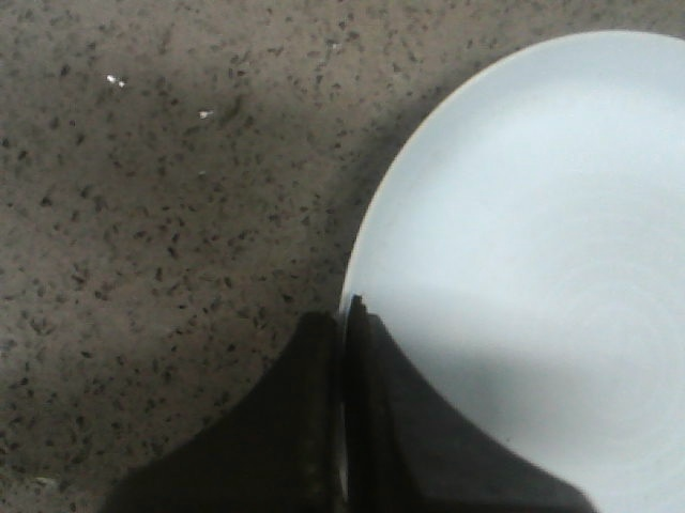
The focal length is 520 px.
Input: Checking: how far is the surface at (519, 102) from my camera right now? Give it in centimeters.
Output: approx. 15.1 cm
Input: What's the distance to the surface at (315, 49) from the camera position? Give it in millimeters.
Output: approx. 151 mm
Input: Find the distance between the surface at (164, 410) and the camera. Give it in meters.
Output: approx. 0.129 m
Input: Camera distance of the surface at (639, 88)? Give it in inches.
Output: approx. 6.2 in
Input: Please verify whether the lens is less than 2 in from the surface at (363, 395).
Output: no
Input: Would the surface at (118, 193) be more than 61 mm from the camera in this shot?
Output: yes
